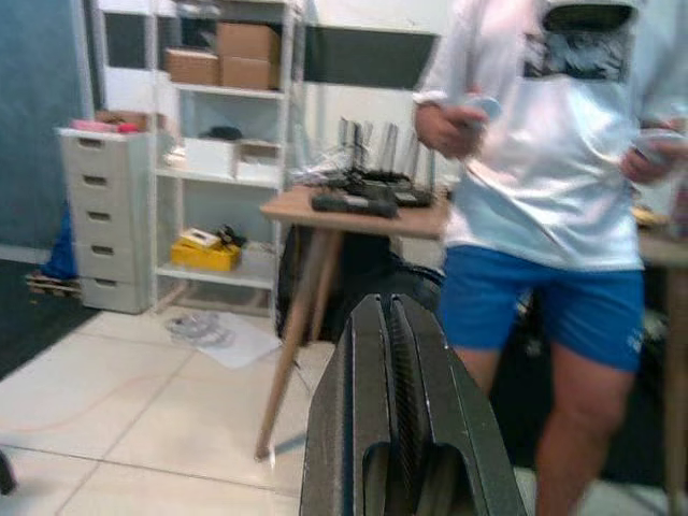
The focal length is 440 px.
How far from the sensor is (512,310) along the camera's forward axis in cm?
80.1

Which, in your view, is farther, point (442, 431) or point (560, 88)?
point (560, 88)

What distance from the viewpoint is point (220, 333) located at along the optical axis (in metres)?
1.715

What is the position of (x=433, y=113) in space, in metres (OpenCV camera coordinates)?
(0.168, -0.254, 0.817)

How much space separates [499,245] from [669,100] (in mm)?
365

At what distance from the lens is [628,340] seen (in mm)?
765

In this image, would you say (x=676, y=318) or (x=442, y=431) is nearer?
(x=442, y=431)

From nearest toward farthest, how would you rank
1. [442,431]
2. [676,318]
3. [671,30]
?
[442,431], [671,30], [676,318]

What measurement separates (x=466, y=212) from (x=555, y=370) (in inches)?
14.44

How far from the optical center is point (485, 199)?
2.589 feet

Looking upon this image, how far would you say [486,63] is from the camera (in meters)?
0.762

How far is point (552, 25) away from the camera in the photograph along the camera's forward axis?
2.267 ft

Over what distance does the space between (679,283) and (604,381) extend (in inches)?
15.70

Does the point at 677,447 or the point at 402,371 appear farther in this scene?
the point at 677,447

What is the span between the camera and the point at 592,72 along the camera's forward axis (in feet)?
2.277

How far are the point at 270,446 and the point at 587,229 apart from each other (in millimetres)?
964

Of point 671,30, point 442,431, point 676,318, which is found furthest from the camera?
point 676,318

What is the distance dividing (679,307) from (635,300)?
363 mm

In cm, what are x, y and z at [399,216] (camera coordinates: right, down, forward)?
(13.3, -7.7, 105.7)

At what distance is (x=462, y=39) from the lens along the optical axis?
786 mm

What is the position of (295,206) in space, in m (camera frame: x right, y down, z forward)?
(-0.121, -0.101, 1.060)

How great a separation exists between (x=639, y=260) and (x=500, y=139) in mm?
328

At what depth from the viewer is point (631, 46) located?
0.682m
